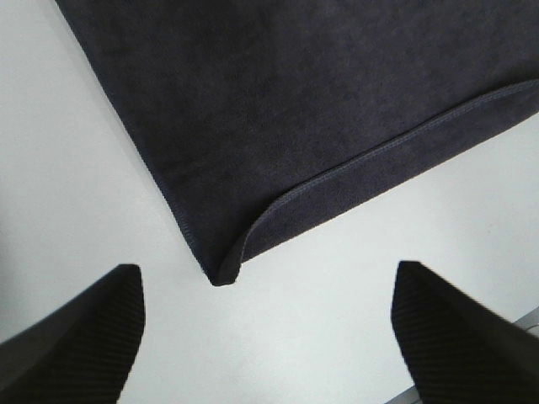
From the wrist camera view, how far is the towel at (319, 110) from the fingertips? 19.2 centimeters
